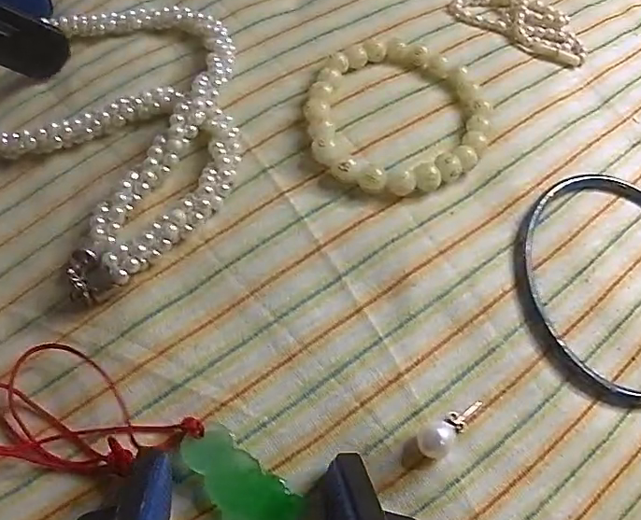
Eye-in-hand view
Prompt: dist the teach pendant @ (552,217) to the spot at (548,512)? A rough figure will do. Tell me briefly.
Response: This image doesn't seem to have a teach pendant in it.

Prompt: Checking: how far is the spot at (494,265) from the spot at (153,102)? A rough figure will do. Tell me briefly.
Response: The spot at (153,102) lies at a distance from the spot at (494,265) of about 10 centimetres.

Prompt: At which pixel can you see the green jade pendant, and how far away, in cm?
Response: (240,492), 11 centimetres

